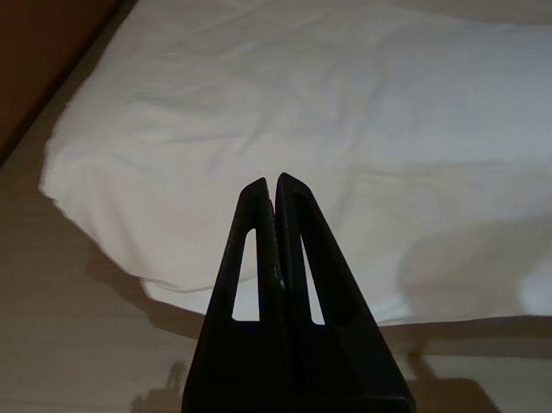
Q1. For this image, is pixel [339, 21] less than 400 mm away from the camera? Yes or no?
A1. no

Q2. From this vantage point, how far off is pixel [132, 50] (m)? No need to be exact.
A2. Around 0.56 m.

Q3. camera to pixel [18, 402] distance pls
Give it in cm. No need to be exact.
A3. That's 78 cm.

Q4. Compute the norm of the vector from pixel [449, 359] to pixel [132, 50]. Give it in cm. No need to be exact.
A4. Best guess: 73 cm.

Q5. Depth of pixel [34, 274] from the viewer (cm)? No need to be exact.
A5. It's roughly 100 cm from the lens.

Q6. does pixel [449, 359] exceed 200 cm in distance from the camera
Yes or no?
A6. no

